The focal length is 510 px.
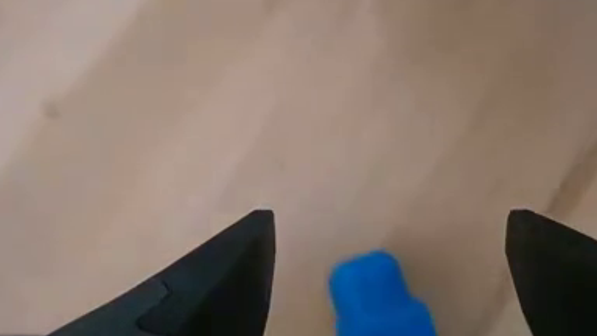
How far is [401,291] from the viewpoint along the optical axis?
177mm

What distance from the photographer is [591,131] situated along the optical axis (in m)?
0.20

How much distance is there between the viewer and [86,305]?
0.662 ft

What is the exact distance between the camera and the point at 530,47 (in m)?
0.21

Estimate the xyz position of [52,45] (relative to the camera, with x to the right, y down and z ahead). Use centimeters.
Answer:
(-10.3, -5.2, 21.8)

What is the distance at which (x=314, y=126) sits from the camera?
20.9 centimetres

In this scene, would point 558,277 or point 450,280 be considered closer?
point 558,277

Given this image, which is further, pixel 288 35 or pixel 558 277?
pixel 288 35

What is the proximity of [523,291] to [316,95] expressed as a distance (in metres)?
0.13

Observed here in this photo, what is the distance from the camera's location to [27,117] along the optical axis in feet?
0.70

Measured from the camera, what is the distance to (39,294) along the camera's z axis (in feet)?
0.67

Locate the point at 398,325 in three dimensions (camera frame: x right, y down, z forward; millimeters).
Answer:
(34, 52, 167)

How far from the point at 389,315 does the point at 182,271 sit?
0.356 feet

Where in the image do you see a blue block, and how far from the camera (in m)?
(386, 333), 0.167 m

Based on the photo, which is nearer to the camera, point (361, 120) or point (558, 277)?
point (558, 277)

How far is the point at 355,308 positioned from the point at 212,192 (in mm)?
75

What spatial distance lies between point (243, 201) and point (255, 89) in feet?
0.15

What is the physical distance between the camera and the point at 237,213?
0.20 m
